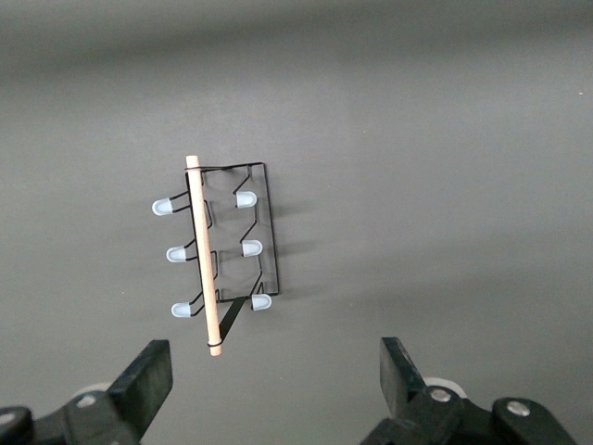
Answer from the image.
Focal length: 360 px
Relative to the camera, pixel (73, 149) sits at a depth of 0.599 metres.
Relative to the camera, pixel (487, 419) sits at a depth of 0.100 metres.
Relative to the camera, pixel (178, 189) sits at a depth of 0.604 metres.
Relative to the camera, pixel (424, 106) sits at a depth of 0.577 metres.
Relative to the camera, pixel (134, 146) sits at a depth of 0.596 metres.
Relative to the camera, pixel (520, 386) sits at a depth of 0.634 metres.
